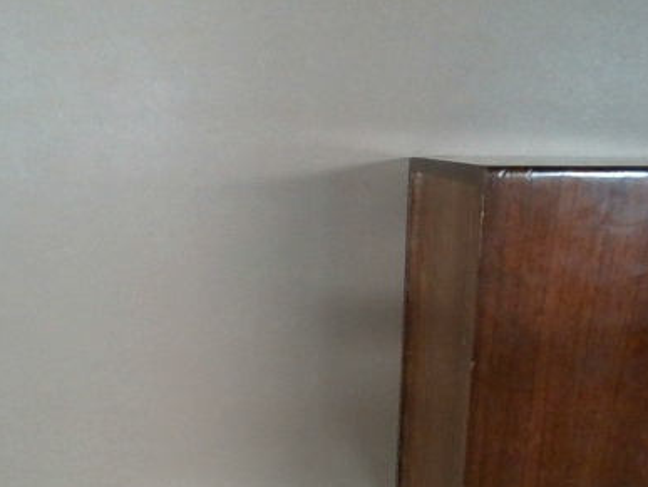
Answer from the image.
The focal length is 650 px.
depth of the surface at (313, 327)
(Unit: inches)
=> 23.2
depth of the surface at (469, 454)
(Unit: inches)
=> 15.3
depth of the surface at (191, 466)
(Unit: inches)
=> 23.7
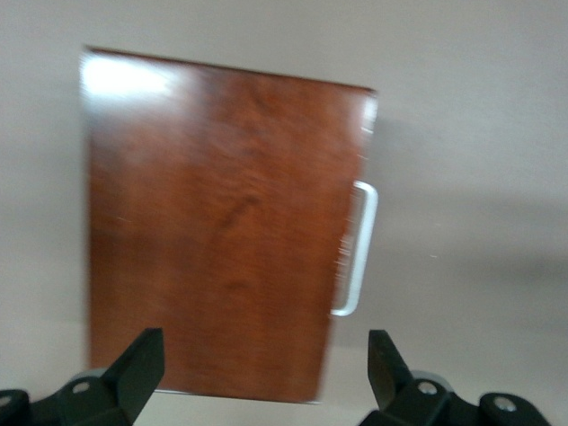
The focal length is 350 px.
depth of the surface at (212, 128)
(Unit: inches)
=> 12.5
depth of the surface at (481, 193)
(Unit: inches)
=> 22.0
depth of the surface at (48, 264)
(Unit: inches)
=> 22.2
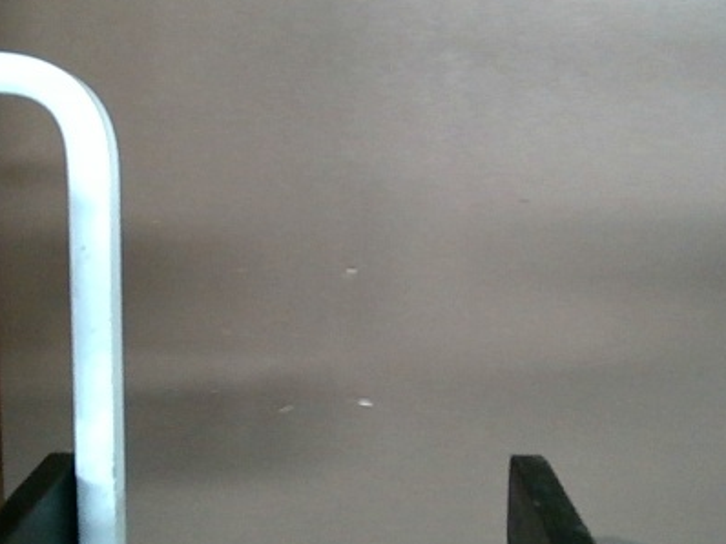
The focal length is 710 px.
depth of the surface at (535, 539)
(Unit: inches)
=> 5.2
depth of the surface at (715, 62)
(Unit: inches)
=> 11.3
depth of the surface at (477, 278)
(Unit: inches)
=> 11.5
